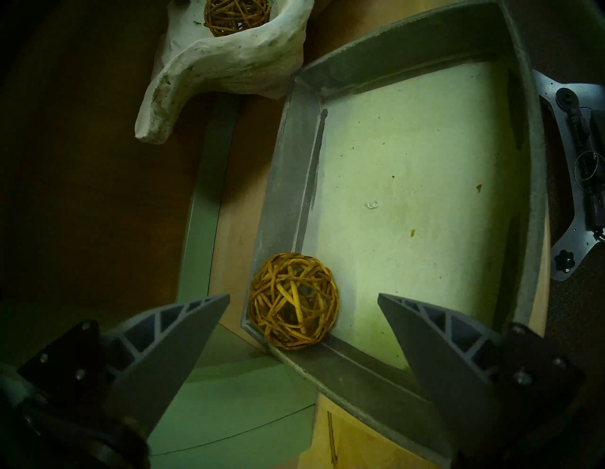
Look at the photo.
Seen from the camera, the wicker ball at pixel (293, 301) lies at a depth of 15 cm.
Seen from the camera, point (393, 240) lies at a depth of 17 cm.
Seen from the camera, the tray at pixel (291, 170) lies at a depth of 24 cm.
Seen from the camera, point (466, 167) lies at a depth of 14 cm.
